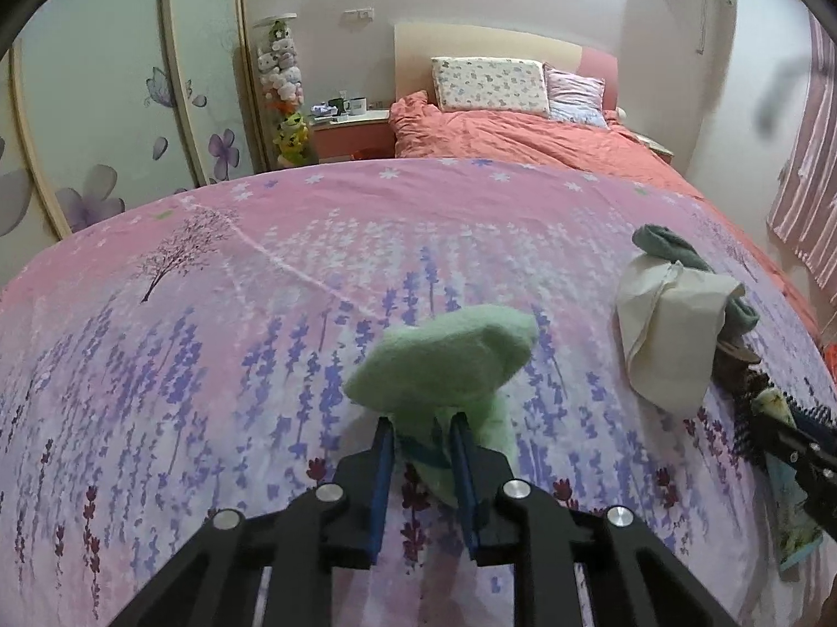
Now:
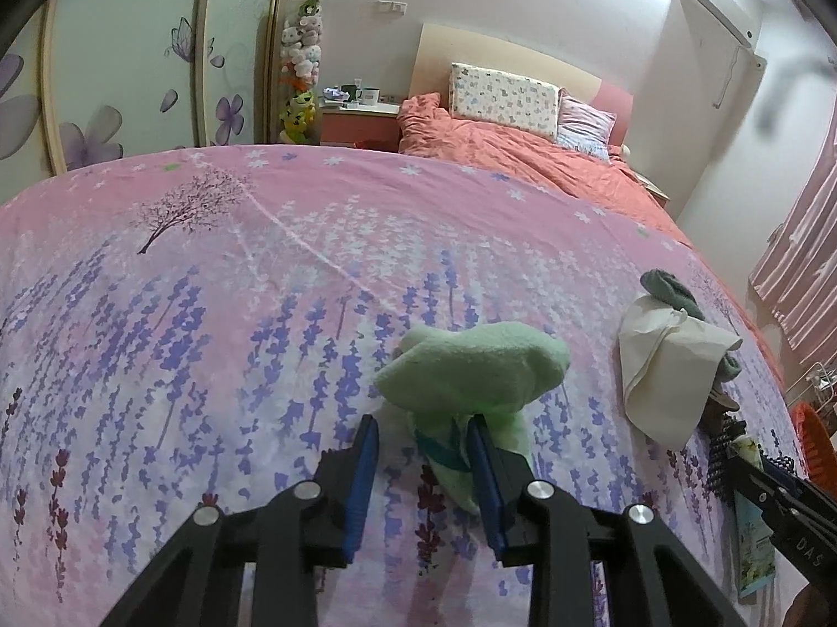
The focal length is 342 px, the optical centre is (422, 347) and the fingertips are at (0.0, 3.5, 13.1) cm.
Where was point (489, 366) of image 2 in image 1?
[444, 354]
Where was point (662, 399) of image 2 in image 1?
[666, 363]
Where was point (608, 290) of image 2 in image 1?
[604, 256]
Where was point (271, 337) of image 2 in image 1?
[259, 359]
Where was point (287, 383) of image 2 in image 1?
[276, 400]
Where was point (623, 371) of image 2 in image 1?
[623, 340]
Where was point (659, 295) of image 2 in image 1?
[655, 251]
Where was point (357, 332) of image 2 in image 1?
[338, 342]
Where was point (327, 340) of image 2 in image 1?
[311, 354]
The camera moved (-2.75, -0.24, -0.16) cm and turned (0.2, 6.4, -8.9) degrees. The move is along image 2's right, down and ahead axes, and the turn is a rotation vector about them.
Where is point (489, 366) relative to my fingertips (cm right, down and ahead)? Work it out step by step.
Same point in image 1: (444, 354)
Lens distortion: small
Corrected for the turn = (444, 354) rotated by (-0.2, -6.4, 8.9) degrees = (404, 356)
Shift in x = 404 - 489 = -85 px
Pixels from centre = 404 - 422 = -18 px
Depth = (focal length · move right - pixels from centre · move ahead) / shift = (342 · (-2.75) - (-18) · (-0.16)) / (-85) = (-940.5 - 2.88) / (-85) = -943.38 / (-85) = 11.1 cm
Right of the camera = (x - centre x) · depth / focal length = (489 - 422) · 11.1 / 342 = 2.2 cm
Down from the camera = (y - centre y) · depth / focal length = (366 - 347) · 11.1 / 342 = 0.6 cm
From the fingertips = (right, down, depth) - fingertips = (2.2, 0.6, 11.1) - (0.0, 3.5, 13.1) = (2.2, -2.9, -2.0) cm
Between the fingers? no
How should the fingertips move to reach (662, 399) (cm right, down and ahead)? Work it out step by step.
Same point in image 1: (666, 363)
Lens distortion: too large to triangulate
Estimated depth ≈ 14.2 cm
Right of the camera ≈ 12.2 cm
Down from the camera ≈ 2.7 cm
From the fingertips = (right, down, depth) - fingertips = (12.2, 2.7, 14.2) - (0.0, 3.5, 13.1) = (12.2, -0.8, 1.1) cm
Between the fingers? no
